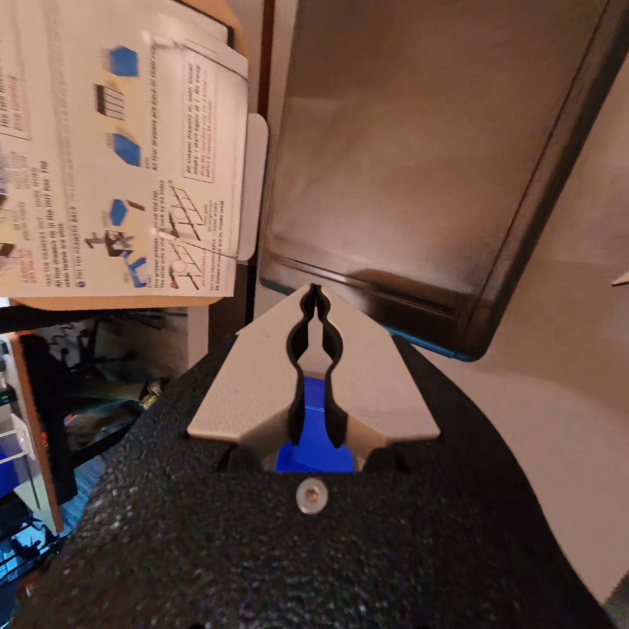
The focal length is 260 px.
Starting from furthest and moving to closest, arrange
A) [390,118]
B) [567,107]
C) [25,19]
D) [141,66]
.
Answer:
[141,66] → [25,19] → [390,118] → [567,107]

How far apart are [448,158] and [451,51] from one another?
0.047 metres

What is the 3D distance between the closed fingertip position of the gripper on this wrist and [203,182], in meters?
0.250

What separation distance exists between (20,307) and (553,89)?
0.788 metres

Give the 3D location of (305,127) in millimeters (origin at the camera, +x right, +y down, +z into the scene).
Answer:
(-5, -118, 166)

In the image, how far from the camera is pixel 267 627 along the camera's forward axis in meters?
0.037

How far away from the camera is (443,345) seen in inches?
6.06

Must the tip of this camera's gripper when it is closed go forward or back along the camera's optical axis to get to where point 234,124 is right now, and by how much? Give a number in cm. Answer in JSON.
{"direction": "forward", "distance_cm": 14.6}

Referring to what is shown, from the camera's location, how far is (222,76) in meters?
0.283

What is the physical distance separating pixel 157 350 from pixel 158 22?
1967 millimetres

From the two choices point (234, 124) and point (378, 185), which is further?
point (234, 124)

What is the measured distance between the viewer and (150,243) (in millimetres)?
308

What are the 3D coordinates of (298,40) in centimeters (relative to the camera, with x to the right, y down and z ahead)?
(-1.0, -16.5, 15.8)

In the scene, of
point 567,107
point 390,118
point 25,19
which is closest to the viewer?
point 567,107

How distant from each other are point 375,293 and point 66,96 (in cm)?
32.6

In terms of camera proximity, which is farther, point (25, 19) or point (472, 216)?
point (25, 19)

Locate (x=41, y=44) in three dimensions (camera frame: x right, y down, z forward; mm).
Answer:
(-227, -225, 219)

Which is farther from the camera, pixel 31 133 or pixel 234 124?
pixel 234 124

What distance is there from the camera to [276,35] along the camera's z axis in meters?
0.371

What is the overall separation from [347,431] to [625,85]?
0.402 m

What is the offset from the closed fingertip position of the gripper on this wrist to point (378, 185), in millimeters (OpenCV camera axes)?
(37, -61, 1)

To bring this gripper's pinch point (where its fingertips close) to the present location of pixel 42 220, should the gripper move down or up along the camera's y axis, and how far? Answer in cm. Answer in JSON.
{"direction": "up", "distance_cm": 7.5}

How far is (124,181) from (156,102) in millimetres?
88

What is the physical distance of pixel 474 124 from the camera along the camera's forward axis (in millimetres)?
128

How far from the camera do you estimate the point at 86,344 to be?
2036 mm

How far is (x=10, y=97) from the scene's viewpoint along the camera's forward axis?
0.218m

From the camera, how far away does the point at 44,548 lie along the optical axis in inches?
136.11
